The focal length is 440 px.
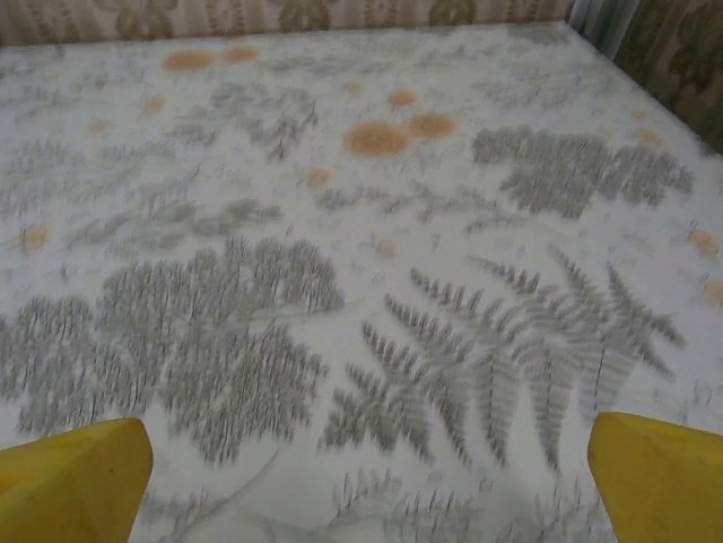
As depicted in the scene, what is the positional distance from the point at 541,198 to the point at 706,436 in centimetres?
18.5

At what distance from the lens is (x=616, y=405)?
16.6 cm

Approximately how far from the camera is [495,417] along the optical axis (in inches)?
6.38

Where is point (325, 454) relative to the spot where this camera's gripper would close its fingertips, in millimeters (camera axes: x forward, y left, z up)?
(59, 15, -28)

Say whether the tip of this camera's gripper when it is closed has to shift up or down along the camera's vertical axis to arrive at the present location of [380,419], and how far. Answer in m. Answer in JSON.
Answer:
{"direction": "down", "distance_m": 0.018}

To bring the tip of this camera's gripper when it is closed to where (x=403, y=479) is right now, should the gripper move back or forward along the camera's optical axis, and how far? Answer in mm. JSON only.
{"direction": "forward", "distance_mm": 54}

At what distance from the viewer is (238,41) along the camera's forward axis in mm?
373

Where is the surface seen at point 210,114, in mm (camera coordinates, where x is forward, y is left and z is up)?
(295, 104, 105)

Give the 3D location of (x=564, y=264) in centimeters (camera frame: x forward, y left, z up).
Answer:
(21.3, -9.7, 0.3)

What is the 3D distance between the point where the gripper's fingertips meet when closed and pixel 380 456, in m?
0.066

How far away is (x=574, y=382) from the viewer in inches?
6.77

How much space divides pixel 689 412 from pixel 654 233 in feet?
0.332

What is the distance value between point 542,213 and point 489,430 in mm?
129

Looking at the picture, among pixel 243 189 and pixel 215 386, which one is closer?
pixel 215 386

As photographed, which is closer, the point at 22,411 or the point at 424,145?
the point at 22,411

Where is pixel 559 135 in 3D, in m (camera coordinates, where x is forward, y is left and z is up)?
(0.288, -0.128, 0.089)

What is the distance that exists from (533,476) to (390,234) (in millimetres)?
124

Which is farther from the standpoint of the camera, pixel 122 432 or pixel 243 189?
pixel 243 189

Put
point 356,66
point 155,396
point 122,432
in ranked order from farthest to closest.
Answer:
point 356,66 > point 155,396 > point 122,432

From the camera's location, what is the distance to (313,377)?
0.171 meters

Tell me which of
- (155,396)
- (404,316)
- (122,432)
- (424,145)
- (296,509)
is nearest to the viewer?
(122,432)

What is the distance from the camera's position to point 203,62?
0.346 meters

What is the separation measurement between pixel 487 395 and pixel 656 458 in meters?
0.095

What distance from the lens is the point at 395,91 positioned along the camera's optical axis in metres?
0.321

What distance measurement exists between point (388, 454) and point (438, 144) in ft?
0.637

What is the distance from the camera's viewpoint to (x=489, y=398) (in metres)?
0.167

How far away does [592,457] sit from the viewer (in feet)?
0.310
